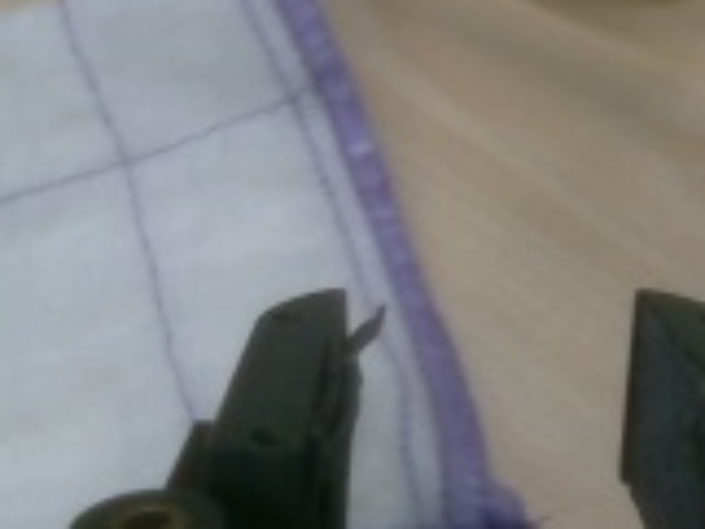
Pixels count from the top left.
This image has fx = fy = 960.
Tell me the distance between the camera and pixel (x=63, y=391). -> Relative to the camera, pixel (x=63, y=391) sits at a depth of 6.4 inches.
Which is the more distant of pixel (x=59, y=163) and pixel (x=19, y=421)? -> Of pixel (x=59, y=163) and pixel (x=19, y=421), the camera is farther from pixel (x=59, y=163).
i need the depth for pixel (x=89, y=63) -> The depth of pixel (x=89, y=63) is 7.8 inches.
Estimate depth: pixel (x=203, y=395). -> The distance between the lens and pixel (x=203, y=395) is 6.3 inches.
How far does the camera sit from pixel (x=448, y=128)? -> Pixel (x=448, y=128) sits 7.2 inches from the camera.
dist pixel (x=59, y=163) to pixel (x=89, y=63)? -> The actual distance between pixel (x=59, y=163) and pixel (x=89, y=63) is close to 1.0 inches.
